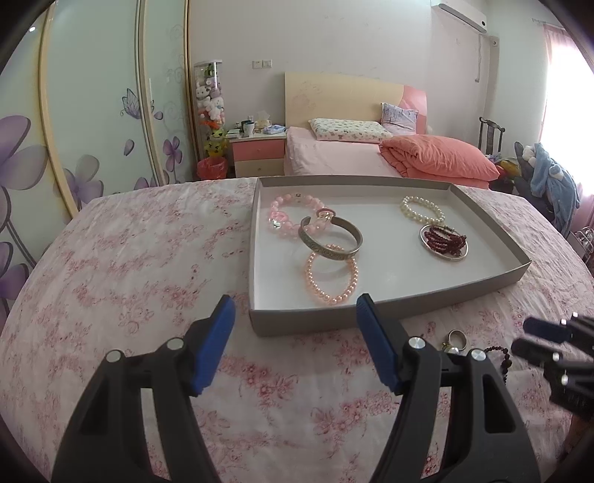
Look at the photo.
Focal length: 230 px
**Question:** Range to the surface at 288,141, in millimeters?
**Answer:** 1695

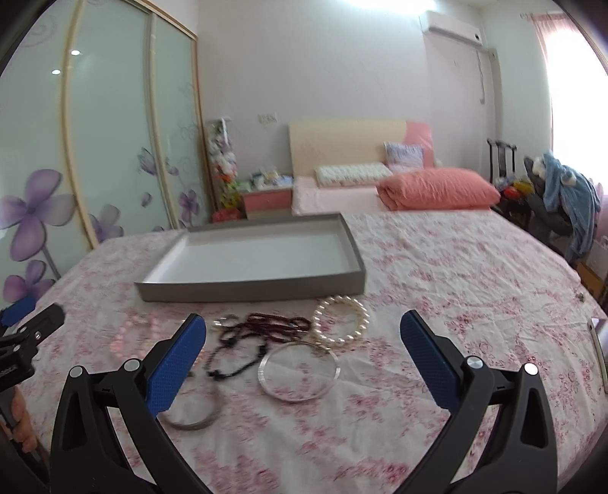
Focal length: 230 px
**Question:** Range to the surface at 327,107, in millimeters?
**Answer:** 1993

